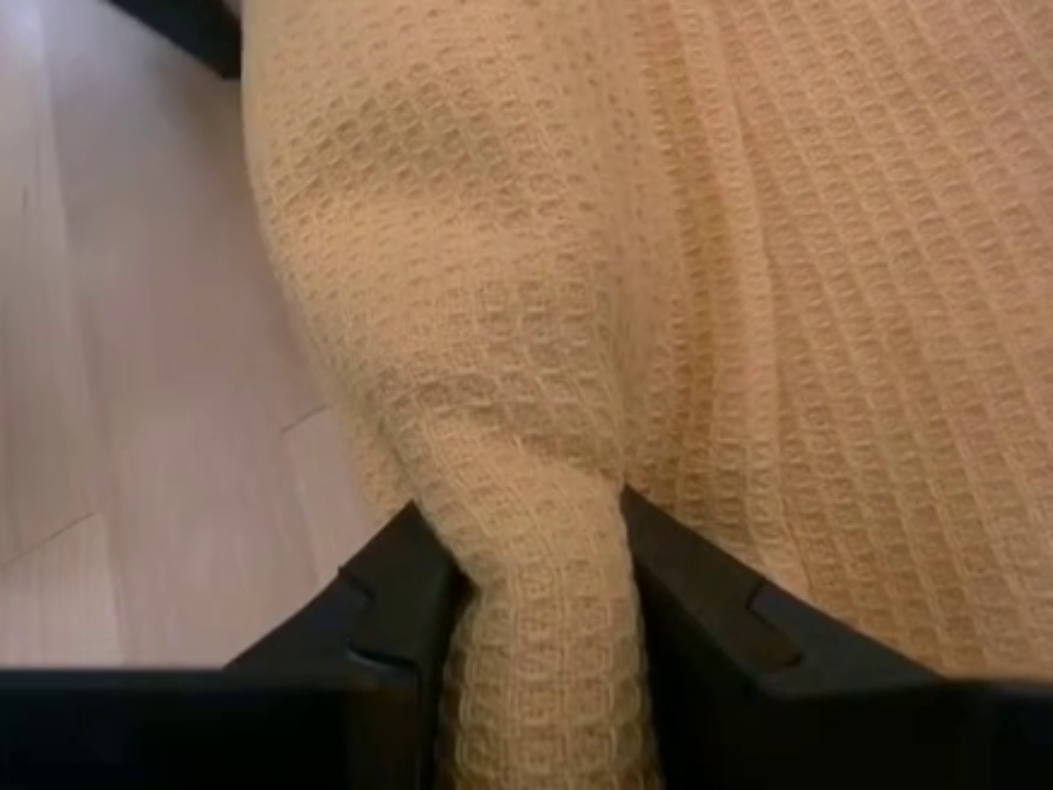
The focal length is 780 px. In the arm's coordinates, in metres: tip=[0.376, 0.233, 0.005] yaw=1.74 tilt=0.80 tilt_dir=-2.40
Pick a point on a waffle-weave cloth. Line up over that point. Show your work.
Waffle-weave cloth: pixel (536, 584)
Where the gripper would land: (531, 505)
Gap right in the image ≈ 0.012 m
Gap up in the image ≈ -0.012 m
Image right, in the arm's axes = (cos(yaw), sin(yaw)) = (cos(1.74), sin(1.74)) = (-0.168, 0.986)
Image up, in the arm's axes = (-sin(yaw), cos(yaw)) = (-0.986, -0.168)
Move = gap right · image right + gap up · image up = 0.012 · (-0.168, 0.986) + (-0.012) · (-0.986, -0.168) = (0.010, 0.014) m
Target = tip + move = (0.376, 0.233) + (0.010, 0.014) = (0.386, 0.247) m
Distance to move = √(0.010² + 0.014²) = 0.017 m
Already lined up (within 0.02 m)? 0.017 < 0.02, so yes
